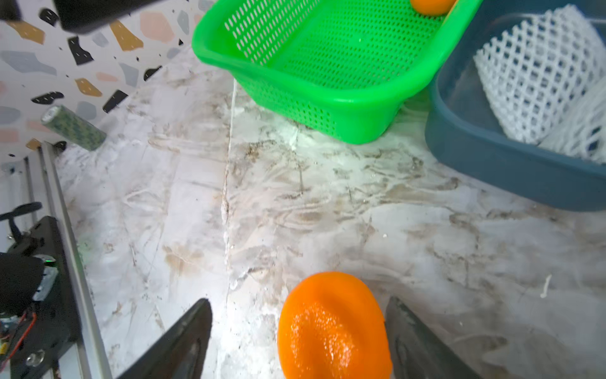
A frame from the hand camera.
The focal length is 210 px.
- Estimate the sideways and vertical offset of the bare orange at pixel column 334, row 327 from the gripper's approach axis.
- Go 2.1 centimetres to the right and 4.3 centimetres down.
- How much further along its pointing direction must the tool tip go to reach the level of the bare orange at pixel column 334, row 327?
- 1.9 centimetres more.
